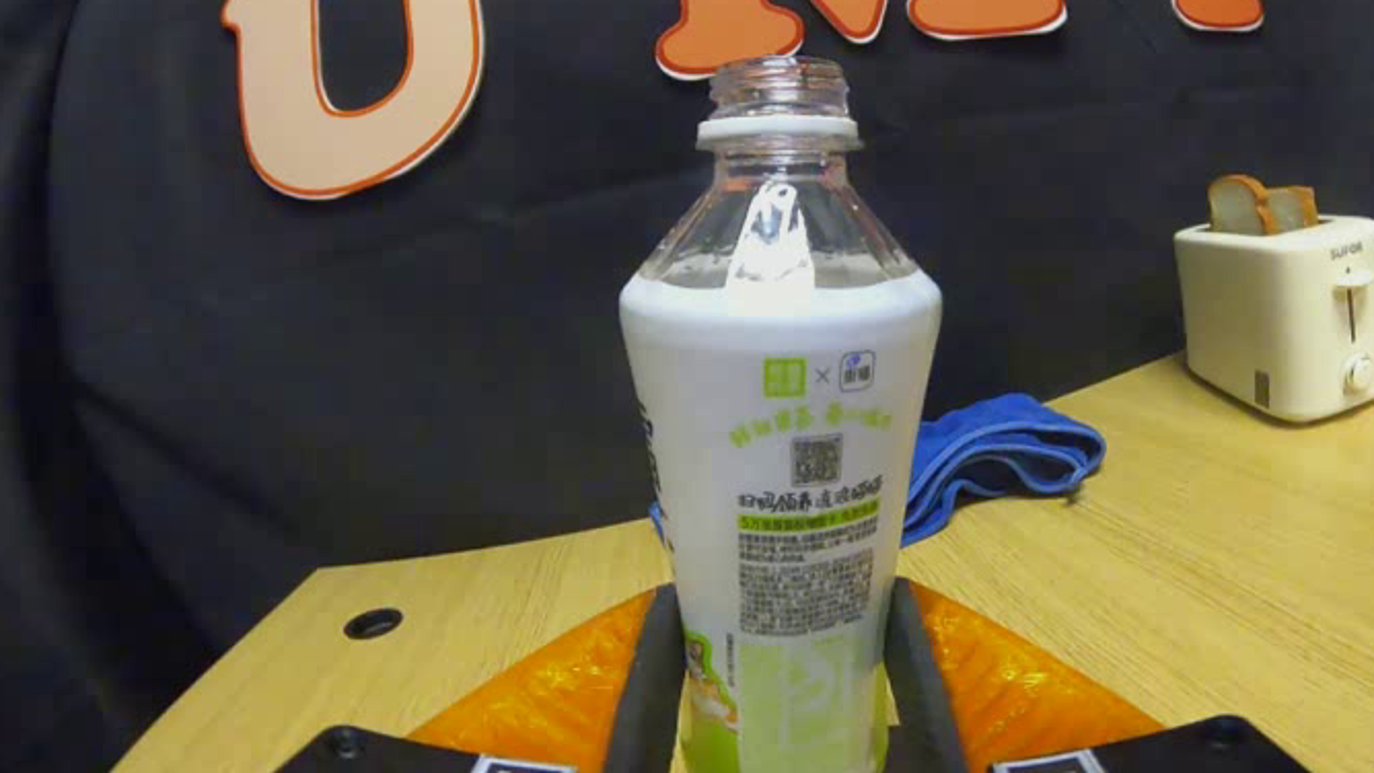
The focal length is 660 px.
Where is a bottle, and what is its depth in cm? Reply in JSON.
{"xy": [780, 465], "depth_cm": 9.2}
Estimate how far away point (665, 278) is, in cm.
9.4
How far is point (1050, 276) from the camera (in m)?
0.516
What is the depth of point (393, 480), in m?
0.477
